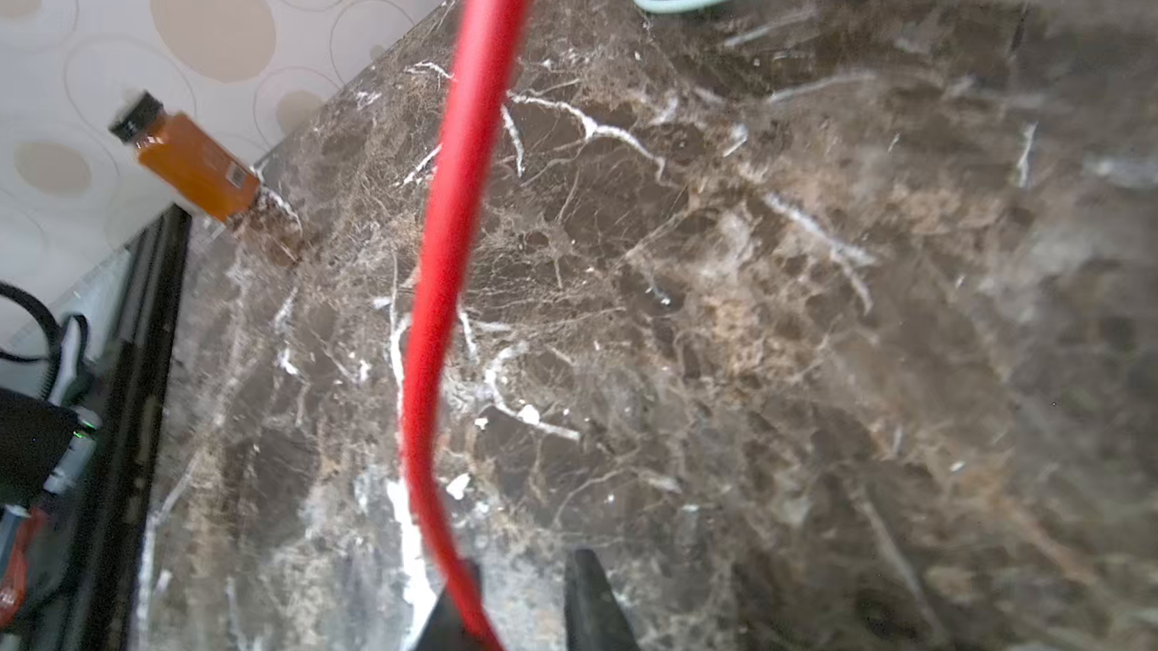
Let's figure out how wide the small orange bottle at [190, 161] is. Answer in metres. Best guess: 0.051 m.
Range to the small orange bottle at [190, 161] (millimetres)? Looks like 392 mm.
